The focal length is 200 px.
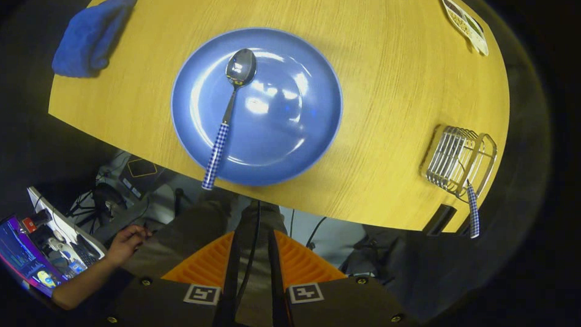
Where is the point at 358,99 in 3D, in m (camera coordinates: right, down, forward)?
(0.093, -0.094, 0.244)

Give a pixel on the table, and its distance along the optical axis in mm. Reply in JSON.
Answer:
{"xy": [380, 79], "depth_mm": 238}

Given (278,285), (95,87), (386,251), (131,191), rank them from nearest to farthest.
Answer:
(278,285)
(95,87)
(131,191)
(386,251)

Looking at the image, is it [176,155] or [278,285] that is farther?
[176,155]

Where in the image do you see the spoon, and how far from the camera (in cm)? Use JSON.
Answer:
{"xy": [231, 110], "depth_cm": 22.9}

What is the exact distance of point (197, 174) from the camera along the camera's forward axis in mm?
263

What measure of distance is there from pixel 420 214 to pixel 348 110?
266 millimetres

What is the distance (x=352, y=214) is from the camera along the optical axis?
0.295 metres

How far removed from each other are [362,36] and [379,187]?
253 mm

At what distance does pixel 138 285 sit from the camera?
0.054 m

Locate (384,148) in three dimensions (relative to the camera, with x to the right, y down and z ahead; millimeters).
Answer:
(135, -22, 264)

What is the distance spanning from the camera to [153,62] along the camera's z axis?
20.9 cm

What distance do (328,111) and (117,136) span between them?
330 mm

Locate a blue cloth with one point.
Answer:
[93,37]

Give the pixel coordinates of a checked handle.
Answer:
[473,209]

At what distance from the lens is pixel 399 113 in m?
0.253

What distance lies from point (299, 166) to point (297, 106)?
8.4cm

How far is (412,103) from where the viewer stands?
0.826ft

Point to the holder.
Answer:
(456, 162)

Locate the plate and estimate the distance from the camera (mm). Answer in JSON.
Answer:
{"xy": [289, 128], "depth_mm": 246}

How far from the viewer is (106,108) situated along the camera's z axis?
8.62 inches

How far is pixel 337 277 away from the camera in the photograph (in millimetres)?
88

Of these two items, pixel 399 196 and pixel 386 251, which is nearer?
pixel 399 196
